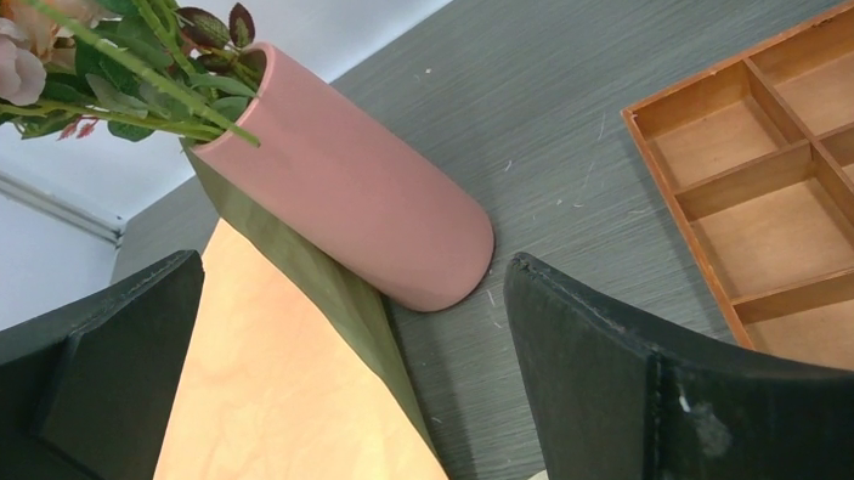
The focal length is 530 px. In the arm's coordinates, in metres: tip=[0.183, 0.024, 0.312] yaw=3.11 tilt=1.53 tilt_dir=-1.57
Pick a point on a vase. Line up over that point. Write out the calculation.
Vase: at (332, 173)
Spot straight below the gripper: (645, 448)
Offset right in the picture ≈ -0.099 m
Offset up in the picture ≈ 0.153 m
Picture right, in the arm's axes = (cos(yaw), sin(yaw)) = (cos(3.11), sin(3.11)) = (-1.000, 0.032)
Picture up, in the arm's axes = (-sin(yaw), cos(yaw)) = (-0.032, -1.000)
Move = offset right * picture right + offset up * picture up = -0.099 * (-1.000, 0.032) + 0.153 * (-0.032, -1.000) = (0.094, -0.156) m
Target = tip + move = (0.183, 0.024) + (0.094, -0.156) = (0.277, -0.132) m
Distance to move = sqrt(0.094^2 + (-0.156)^2) = 0.182 m
Lined up to begin with (within 0.02 m)? 0.182 >= 0.02, so no
